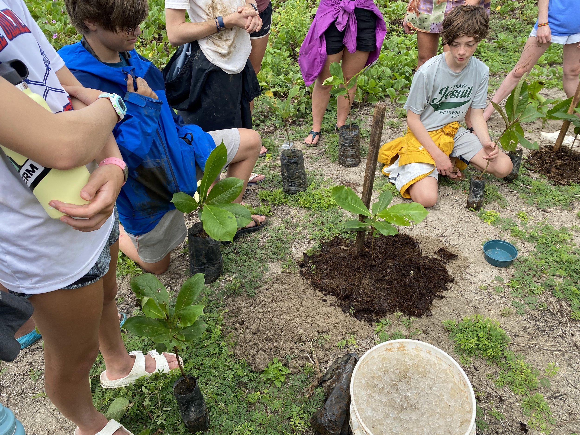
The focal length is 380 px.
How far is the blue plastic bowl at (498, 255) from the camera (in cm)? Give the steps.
Opposite edges: (483, 252), (517, 252)
True size ≈ 24.5 cm
Size in pixels = 517 - 483 = 34 px
Depth = focal length · true size / size in pixels = 380 · 24.5 / 34 = 273.8 cm
